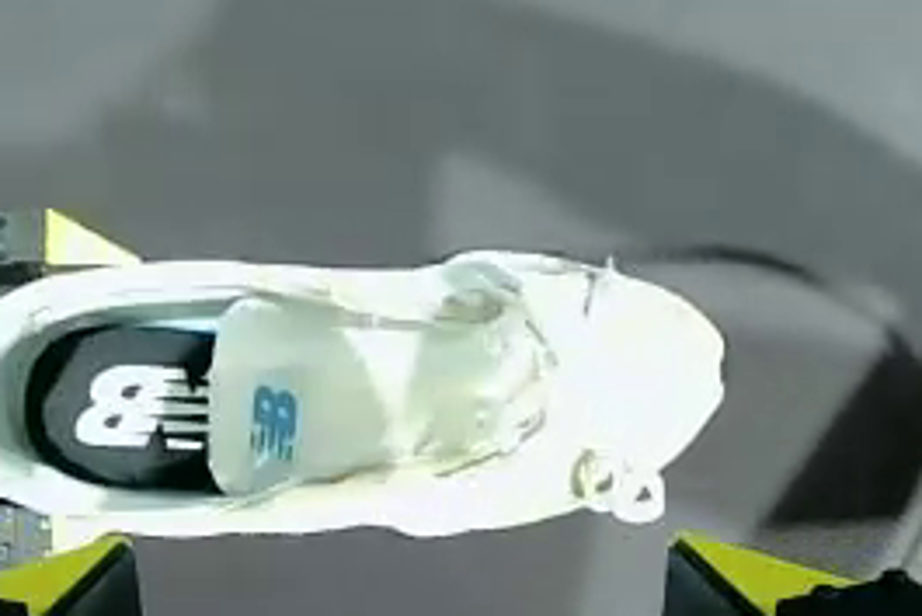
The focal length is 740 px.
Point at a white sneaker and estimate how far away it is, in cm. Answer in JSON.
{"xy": [492, 388], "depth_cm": 23.1}
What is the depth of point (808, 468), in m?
0.353
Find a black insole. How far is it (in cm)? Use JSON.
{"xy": [120, 391], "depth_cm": 24.1}
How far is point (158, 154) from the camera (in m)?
0.290
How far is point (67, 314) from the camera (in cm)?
19.9
